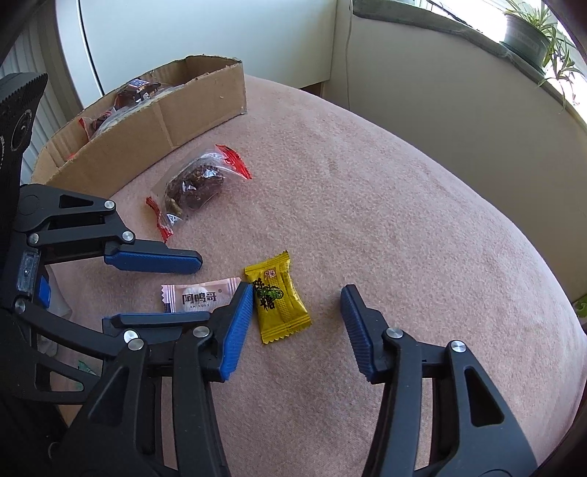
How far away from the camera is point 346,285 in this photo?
115mm

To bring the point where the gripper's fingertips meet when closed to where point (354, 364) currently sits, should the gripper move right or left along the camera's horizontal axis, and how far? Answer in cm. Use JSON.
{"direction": "right", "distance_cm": 3.1}

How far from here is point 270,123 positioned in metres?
0.21

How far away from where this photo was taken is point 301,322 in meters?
0.11

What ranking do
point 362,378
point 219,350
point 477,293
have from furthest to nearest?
point 477,293 > point 362,378 > point 219,350

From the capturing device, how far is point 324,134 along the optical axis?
7.98 inches

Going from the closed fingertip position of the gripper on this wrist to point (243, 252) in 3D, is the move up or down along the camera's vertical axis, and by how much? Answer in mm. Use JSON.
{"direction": "up", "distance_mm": 23}

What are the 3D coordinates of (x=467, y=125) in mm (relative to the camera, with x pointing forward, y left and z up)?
(381, -418, 255)

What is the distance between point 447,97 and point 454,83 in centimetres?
4.4

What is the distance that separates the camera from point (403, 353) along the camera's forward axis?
0.205 feet

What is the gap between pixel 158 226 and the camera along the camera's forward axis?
139mm

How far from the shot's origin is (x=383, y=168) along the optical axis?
0.18m

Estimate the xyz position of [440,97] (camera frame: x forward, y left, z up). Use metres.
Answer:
(0.389, -0.353, 0.325)

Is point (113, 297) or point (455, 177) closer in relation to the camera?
point (113, 297)

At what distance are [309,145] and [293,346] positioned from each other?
6.38 inches

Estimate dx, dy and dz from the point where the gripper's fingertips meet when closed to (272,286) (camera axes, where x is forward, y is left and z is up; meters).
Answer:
(-0.012, 0.013, 0.007)

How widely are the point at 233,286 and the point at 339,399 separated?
8.7cm

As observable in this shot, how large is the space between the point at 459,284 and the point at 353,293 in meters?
0.09

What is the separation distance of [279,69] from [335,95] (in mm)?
227

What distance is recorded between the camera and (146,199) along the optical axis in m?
0.15

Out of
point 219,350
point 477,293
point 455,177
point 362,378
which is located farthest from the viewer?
point 455,177

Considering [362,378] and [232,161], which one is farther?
[232,161]

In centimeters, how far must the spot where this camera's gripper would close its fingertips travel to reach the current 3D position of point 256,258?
3.2

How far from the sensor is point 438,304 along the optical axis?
0.384 ft

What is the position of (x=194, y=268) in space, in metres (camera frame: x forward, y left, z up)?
(0.126, 0.060, -0.023)

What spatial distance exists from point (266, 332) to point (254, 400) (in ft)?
0.13

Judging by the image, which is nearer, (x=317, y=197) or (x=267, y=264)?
(x=267, y=264)
